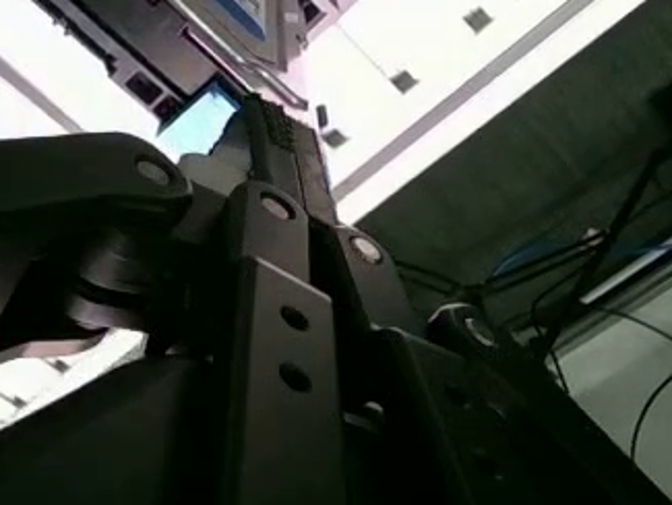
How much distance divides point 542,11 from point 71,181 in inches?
11.30

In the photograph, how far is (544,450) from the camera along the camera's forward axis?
0.332ft

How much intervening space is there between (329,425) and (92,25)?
4.97 inches

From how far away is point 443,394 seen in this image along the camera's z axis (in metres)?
0.098

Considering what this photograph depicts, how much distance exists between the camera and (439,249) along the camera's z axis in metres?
1.419

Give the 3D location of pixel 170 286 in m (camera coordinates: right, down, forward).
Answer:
(-0.024, 0.005, 0.118)

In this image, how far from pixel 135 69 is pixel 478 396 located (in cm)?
11.9

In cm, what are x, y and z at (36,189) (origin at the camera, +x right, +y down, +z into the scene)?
(-3.7, -0.8, 9.8)

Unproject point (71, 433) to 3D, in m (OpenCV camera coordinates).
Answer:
(-0.025, 0.017, 0.075)

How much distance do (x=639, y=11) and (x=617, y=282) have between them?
0.383m

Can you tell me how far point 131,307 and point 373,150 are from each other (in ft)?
0.889

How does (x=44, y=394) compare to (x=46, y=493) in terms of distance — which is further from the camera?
(x=44, y=394)

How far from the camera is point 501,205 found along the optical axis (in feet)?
4.523

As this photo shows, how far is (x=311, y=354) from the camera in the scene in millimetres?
94

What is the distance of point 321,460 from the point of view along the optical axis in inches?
3.19

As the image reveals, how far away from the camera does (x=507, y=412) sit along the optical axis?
0.340ft

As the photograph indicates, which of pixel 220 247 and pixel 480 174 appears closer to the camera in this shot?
pixel 220 247

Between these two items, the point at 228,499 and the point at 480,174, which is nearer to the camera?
the point at 228,499

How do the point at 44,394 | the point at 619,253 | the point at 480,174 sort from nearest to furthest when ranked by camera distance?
the point at 44,394, the point at 619,253, the point at 480,174

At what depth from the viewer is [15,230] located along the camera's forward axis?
95 mm

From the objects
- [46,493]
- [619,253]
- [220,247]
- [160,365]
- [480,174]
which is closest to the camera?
[46,493]

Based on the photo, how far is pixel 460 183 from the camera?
134.6 centimetres

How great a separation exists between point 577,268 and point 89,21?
1.281 m
